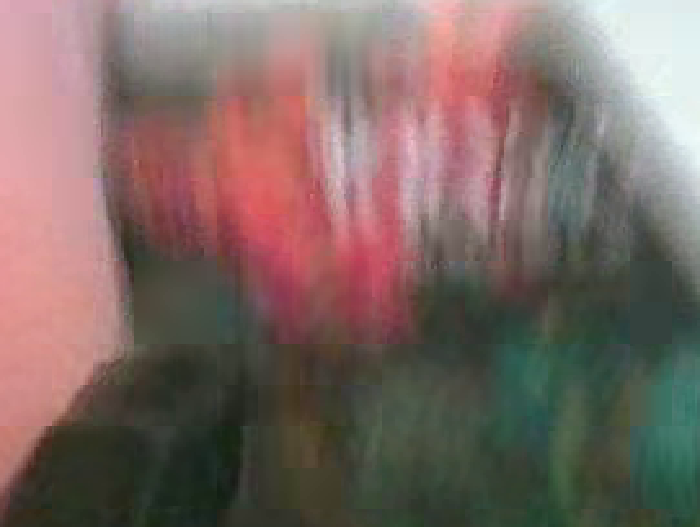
Input: How far apart are the point at (x=189, y=65) and the book at pixel (x=424, y=331) in real space, point to point? Answer in inches. Round it. Answer in JSON.
Output: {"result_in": 5}
Input: From the camera's viewpoint, is the book at pixel (x=424, y=331) closer in than the point at (x=187, y=55)? Answer in JSON.
Output: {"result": true}
Input: what's the real distance the point at (x=324, y=399) to the point at (x=187, y=55)
Answer in inches. Round it. Answer in JSON.
Output: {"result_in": 5}
Input: Length of the straight line joining the point at (x=468, y=241) and the point at (x=298, y=1)? Answer in inches. Round it. Answer in JSON.
Output: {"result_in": 5}
Input: How much larger is the depth of the point at (x=298, y=1) than that of the point at (x=468, y=241)? Answer in inches. Round it. Answer in JSON.
Output: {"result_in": 3}
Input: What's the range from the camera to the point at (x=189, y=65)? Answer in inches. Round it. Answer in JSON.
Output: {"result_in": 12}
Input: Along the viewing direction, how far away is the point at (x=556, y=218)? Answer in inches. Round it. Answer in JSON.
Output: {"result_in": 10}
Input: Tell me how far into the scene the point at (x=386, y=130) sits, measured from the camera. Answer in inches. Round it. Answer in JSON.
Output: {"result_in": 11}
